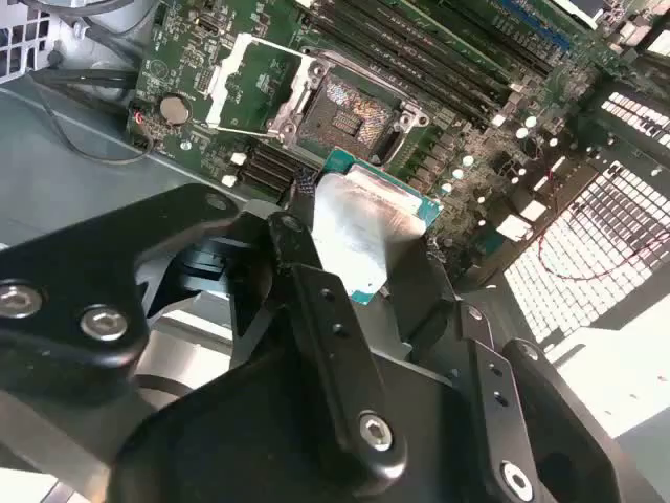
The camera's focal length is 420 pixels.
What's the spatial distance between the cpu at [367, 225] and the spot at pixel [469, 210] in centimetres? Answer in JSON. Answer: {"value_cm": 22.1}
nearer the camera? the cover at [251, 78] or the cpu at [367, 225]
Answer in JSON. Answer: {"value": "cpu"}
Tell me how far it is between the spot at pixel [85, 129] and the spot at pixel [276, 438]. I need it in centimetres. Answer in JSON. Answer: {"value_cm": 31.4}
So how far away from us is the spot at pixel [244, 344] in this picture in centimetres? Answer in JSON. Answer: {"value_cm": 10.0}
The spot at pixel [663, 110] further away than the spot at pixel [469, 210]? Answer in JSON. Answer: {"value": false}
Work out which of the spot at pixel [85, 129] and the spot at pixel [276, 438] is closer to the camera. Answer in JSON. Answer: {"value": "spot at pixel [276, 438]"}
What distance is the spot at pixel [194, 204] from the camera at in centimetres? Answer in JSON. Answer: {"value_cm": 9.7}
In three-dimensional space, how far apart are the spot at pixel [663, 110] and the cover at [251, 78] in centimetres? Answer in JSON. Answer: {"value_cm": 25.3}
